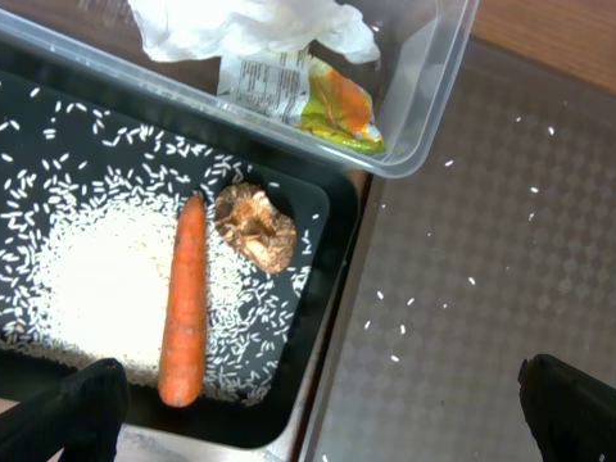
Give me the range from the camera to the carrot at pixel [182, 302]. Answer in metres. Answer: 0.266 metres
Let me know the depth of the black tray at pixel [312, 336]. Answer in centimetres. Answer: 29.3 centimetres
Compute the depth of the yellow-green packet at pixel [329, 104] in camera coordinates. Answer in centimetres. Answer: 25.7 centimetres
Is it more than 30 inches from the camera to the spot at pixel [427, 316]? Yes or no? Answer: no
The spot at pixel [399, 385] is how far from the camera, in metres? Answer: 0.317 metres
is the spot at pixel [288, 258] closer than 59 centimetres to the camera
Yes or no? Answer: yes
